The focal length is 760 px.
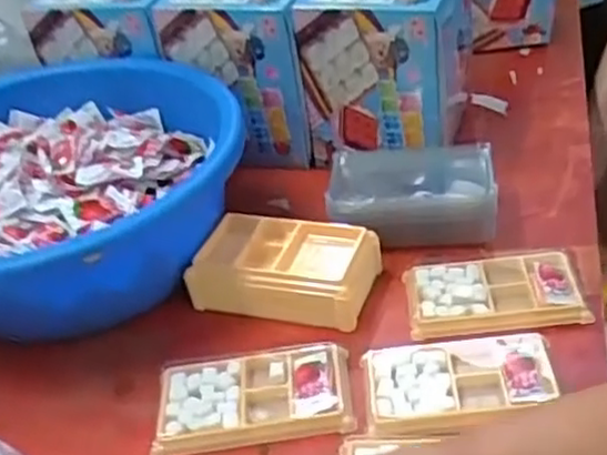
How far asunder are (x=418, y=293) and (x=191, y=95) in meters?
0.286

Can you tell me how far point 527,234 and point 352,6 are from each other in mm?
250

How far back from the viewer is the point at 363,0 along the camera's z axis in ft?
2.248

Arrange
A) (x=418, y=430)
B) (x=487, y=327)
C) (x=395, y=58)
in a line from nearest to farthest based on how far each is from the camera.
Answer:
(x=418, y=430) < (x=487, y=327) < (x=395, y=58)

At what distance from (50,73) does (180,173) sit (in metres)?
0.174

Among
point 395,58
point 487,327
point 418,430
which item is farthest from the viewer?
point 395,58

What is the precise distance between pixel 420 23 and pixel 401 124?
0.105 m

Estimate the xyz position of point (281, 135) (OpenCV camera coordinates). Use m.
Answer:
(-0.019, -0.089, 0.772)

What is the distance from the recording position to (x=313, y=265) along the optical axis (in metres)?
0.618

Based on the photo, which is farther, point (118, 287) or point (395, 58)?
point (395, 58)

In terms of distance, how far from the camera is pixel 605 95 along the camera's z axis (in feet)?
3.173

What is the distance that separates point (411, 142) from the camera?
29.52 inches

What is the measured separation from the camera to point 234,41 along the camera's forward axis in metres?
0.728

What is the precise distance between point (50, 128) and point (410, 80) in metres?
0.338

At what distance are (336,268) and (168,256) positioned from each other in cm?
13.3

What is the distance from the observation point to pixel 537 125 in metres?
0.802

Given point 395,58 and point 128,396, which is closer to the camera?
point 128,396

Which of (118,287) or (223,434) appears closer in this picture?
(223,434)

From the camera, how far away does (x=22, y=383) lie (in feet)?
1.945

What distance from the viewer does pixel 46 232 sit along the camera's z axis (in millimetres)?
646

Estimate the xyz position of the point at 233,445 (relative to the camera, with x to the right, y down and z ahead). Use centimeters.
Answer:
(-4.6, 14.9, 51.5)

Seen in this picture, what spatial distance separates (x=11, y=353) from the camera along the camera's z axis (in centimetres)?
61.8

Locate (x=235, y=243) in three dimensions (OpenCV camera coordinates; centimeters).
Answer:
(-5.5, 1.5, 65.3)
